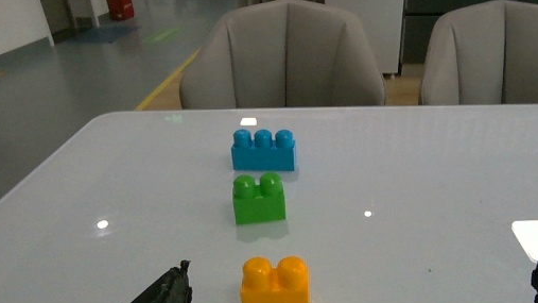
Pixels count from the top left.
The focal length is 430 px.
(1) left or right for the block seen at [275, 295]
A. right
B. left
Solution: B
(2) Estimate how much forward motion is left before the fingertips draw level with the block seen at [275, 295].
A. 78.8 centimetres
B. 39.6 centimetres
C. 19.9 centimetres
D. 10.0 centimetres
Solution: C
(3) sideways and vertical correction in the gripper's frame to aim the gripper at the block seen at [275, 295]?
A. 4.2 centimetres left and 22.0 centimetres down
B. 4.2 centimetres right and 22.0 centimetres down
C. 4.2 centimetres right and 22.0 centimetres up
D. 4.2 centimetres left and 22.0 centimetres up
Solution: A
